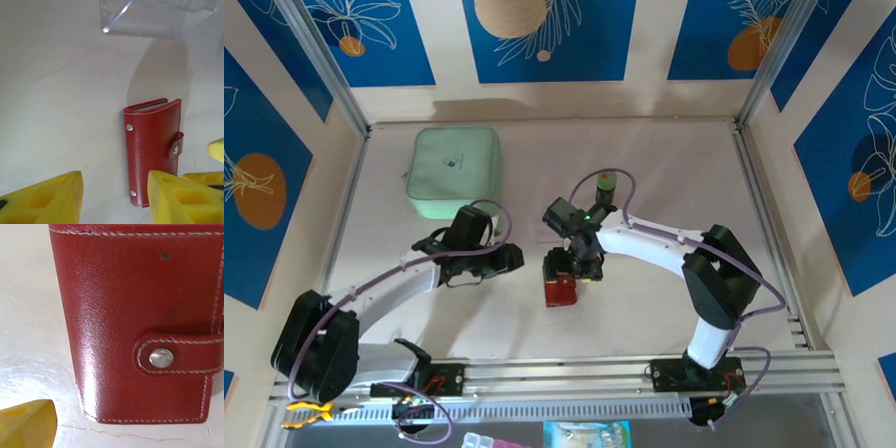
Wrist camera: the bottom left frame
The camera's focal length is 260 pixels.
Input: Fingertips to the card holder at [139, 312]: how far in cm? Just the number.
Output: 3.8
